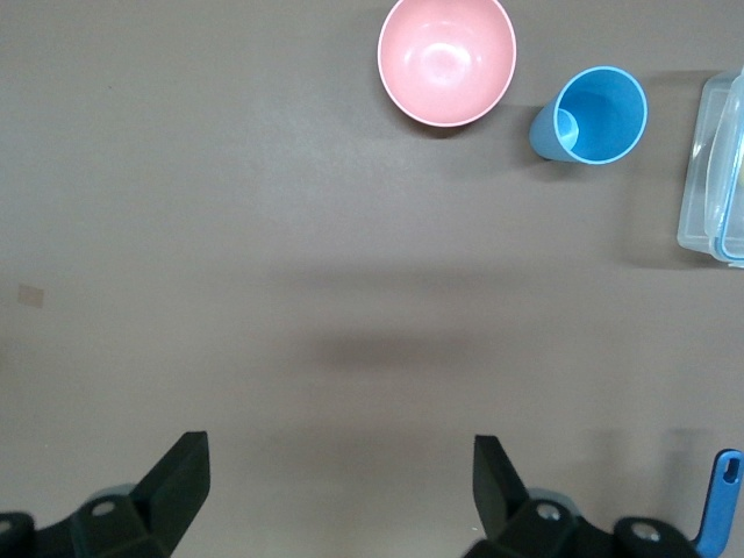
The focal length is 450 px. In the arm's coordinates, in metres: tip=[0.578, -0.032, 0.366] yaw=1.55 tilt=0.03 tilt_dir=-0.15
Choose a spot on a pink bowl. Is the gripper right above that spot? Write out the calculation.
Pink bowl: pixel (445, 51)
Going straight down, the gripper lands at: (363, 286)
Error right in the image: about 0.089 m
Error up in the image: about 0.251 m
Image right, in the arm's axes = (cos(yaw), sin(yaw)) = (cos(1.55), sin(1.55)) = (0.021, 1.000)
Image up, in the arm's axes = (-sin(yaw), cos(yaw)) = (-1.000, 0.021)
Move = error right * image right + error up * image up = 0.089 * (0.021, 1.000) + 0.251 * (-1.000, 0.021) = (-0.249, 0.094) m
Goal = tip + move = (0.578, -0.032) + (-0.249, 0.094) = (0.329, 0.062) m
Length of the move = sqrt((-0.249)^2 + 0.094^2) = 0.266 m
Lined up (within 0.02 m)? 0.266 >= 0.02, so no
